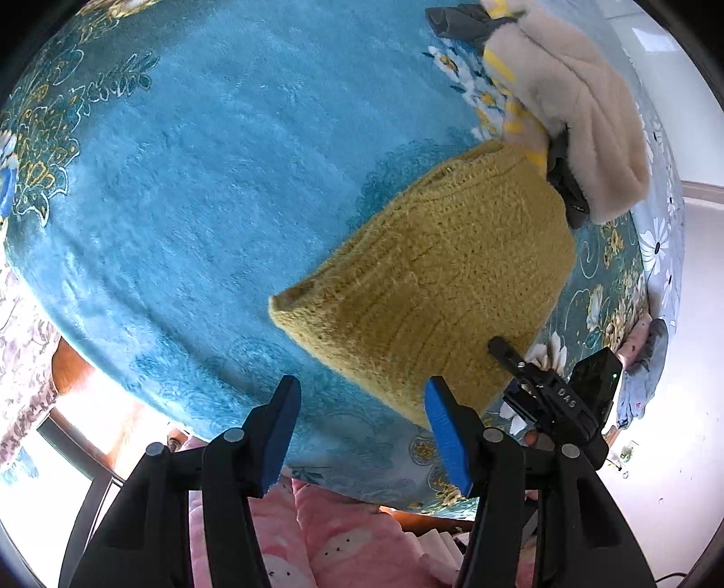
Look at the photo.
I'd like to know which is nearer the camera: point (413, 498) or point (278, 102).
Point (278, 102) is closer to the camera.
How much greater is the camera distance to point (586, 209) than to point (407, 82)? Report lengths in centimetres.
It's 5.7 centimeters farther away.
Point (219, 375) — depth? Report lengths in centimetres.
Maybe 22.5 centimeters.
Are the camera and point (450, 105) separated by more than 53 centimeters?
no
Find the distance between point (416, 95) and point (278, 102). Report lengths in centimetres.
Somewhere around 13.9 centimeters.
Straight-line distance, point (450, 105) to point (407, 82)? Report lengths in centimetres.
They're about 5.4 centimeters apart.
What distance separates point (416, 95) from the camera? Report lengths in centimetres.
Somewhere near 21.8 centimeters.
